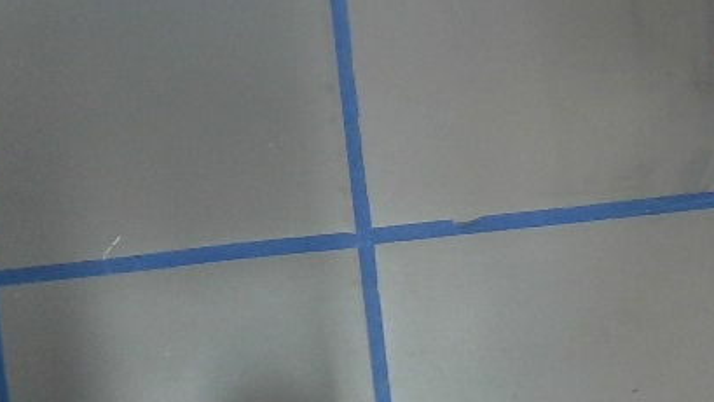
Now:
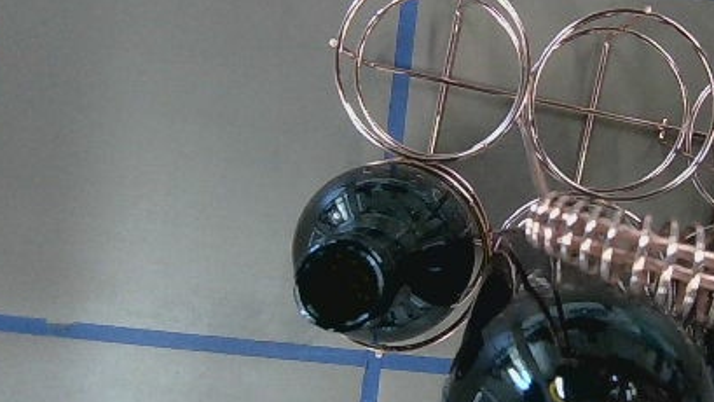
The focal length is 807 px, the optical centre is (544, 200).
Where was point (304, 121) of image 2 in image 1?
out of view
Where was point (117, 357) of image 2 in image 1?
[525, 243]
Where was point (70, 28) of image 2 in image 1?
out of view
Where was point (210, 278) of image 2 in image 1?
[598, 147]
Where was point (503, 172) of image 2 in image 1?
out of view
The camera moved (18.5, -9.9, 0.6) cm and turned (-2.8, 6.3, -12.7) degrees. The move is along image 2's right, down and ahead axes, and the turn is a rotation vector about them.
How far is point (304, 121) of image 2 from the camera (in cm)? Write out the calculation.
In image 1: out of view, so can't triangulate
Estimated depth ≈ 46.8 cm
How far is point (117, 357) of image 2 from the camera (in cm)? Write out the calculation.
In image 1: (525, 243)
Lens distortion: small
Without the rotation = (525, 243) rotated by (2.8, -6.3, 12.7) degrees = (432, 189)
Parallax in x = 432 − 117 = 315 px
Pixels from centre = 432 − 544 = -112 px
Depth = (focal length × move right − pixels from centre × move ahead) ÷ parallax = (807 × 18.5 − (-112) × 0.6) ÷ 315 = (14929.5 − (-67.2)) ÷ 315 = 14996.7 ÷ 315 = 47.6 cm
